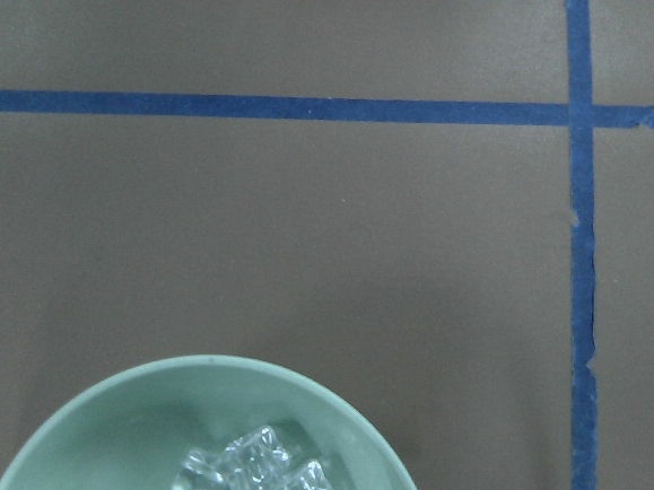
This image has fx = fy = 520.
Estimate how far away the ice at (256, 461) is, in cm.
19.5
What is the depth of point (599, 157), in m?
0.22
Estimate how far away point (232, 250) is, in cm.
21.5
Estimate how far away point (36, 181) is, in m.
0.22
